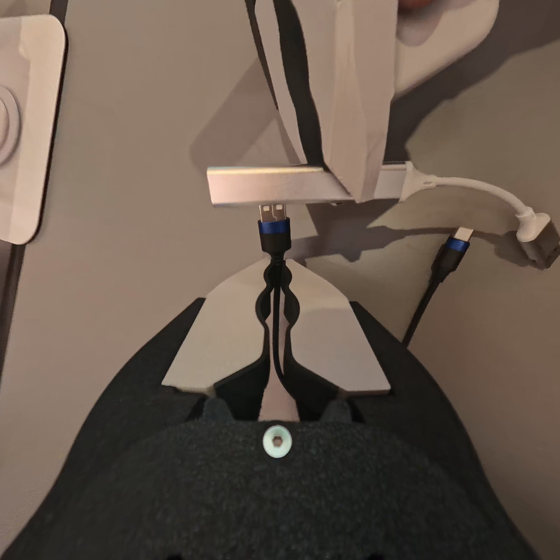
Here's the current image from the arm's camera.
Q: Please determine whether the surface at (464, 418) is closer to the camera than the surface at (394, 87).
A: no
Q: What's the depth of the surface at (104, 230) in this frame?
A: 0.220 m
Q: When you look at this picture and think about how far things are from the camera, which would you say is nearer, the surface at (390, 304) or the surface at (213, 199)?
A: the surface at (213, 199)
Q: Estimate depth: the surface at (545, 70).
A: 0.132 m
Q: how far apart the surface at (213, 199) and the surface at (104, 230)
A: 0.180 m
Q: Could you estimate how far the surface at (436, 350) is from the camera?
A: 0.150 m
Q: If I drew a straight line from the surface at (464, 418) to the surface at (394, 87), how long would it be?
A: 0.182 m
